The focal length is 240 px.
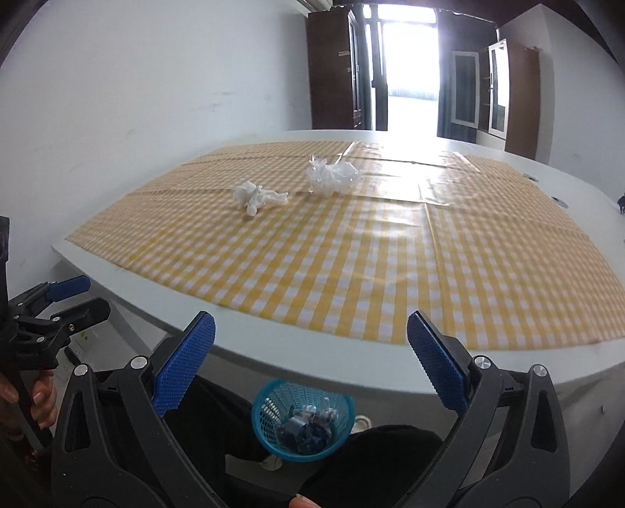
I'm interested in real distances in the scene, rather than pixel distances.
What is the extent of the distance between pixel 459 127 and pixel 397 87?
106.9 centimetres

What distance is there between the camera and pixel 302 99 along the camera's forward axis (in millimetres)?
2007

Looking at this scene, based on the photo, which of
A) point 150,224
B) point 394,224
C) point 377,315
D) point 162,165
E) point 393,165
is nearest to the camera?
point 377,315

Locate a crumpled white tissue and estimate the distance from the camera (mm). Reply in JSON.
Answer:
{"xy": [256, 195], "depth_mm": 353}

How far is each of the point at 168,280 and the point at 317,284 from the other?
0.167 metres

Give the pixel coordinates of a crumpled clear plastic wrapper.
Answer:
(332, 176)

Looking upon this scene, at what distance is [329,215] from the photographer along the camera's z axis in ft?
1.094

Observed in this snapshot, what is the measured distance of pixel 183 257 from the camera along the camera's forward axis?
0.273m

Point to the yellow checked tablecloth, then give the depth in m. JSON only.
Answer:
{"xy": [391, 254], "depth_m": 0.252}

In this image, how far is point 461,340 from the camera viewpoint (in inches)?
5.98

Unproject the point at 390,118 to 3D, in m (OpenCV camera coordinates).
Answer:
(1.200, -1.926, 3.092)

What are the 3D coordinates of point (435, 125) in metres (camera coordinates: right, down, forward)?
(1.851, -1.804, 2.875)

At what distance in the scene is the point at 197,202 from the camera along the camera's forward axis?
42.3 centimetres

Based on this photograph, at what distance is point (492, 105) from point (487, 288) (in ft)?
9.340

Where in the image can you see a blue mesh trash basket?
[302, 420]

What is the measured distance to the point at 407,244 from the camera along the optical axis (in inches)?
10.41

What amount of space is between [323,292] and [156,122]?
3.183 ft

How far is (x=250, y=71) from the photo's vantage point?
3.917 ft

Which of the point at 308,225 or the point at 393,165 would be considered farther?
the point at 393,165

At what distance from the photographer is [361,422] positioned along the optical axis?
659 millimetres

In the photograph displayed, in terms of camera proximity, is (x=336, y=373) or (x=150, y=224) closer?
(x=336, y=373)
